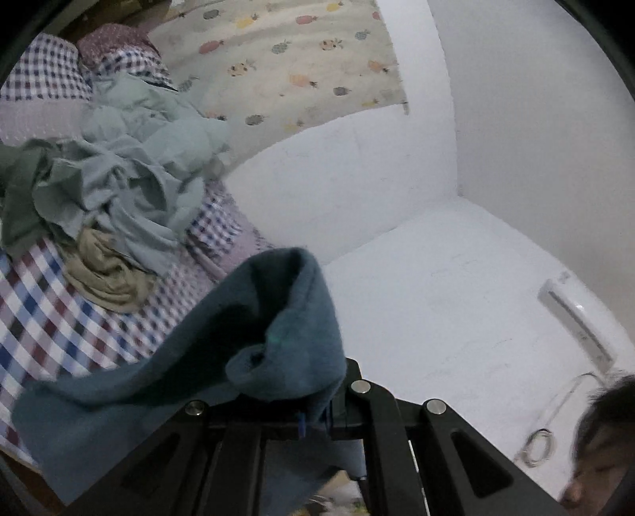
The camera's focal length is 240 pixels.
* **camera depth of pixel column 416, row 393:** 1.12 m
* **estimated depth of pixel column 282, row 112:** 1.20 m
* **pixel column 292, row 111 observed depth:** 1.22 m
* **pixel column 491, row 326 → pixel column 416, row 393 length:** 0.64 m
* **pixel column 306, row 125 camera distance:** 1.30 m
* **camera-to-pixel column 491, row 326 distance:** 1.20 m
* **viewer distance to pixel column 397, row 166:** 1.73 m
